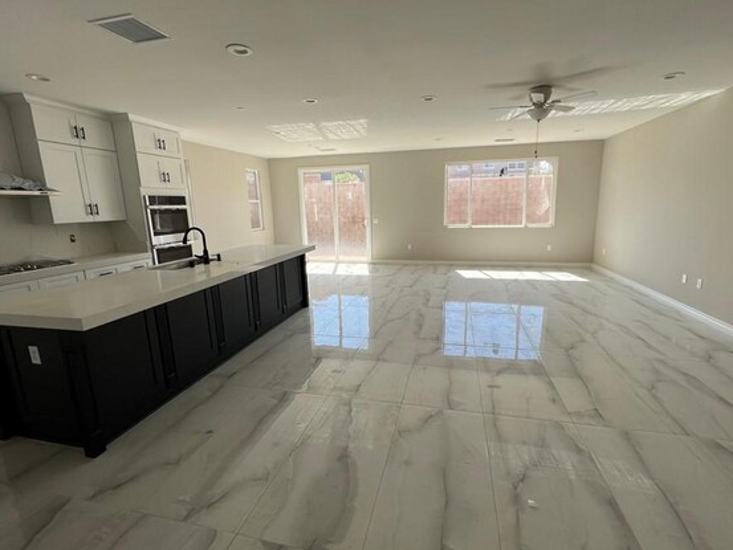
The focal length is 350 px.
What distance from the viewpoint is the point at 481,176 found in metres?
7.55

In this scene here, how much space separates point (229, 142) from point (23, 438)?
5.17 m

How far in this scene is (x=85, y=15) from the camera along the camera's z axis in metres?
2.11

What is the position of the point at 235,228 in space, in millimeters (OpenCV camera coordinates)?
(-2733, -972, 7340)

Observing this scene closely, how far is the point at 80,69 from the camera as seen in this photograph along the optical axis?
2.93 m

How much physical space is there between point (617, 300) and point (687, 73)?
117 inches

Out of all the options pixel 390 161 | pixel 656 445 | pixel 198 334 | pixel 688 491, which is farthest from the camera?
pixel 390 161

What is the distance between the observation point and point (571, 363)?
3094mm

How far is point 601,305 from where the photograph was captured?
4.73m

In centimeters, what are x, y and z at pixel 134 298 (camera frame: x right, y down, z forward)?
(-145, 15, 223)

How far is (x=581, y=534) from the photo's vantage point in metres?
1.52

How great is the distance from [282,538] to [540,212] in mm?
7563

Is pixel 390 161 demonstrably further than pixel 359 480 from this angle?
Yes

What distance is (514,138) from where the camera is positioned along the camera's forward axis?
254 inches

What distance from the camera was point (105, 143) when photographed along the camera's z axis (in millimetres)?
4392

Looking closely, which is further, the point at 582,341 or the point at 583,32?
the point at 582,341

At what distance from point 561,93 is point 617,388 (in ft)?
10.2

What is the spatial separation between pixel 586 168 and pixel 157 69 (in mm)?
7404

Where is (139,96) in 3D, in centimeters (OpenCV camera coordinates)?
(-232, -184, 363)

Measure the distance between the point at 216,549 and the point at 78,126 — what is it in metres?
4.65

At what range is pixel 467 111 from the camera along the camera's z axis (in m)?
4.47

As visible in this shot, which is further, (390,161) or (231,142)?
(390,161)

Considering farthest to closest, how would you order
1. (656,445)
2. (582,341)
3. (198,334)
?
(582,341) → (198,334) → (656,445)
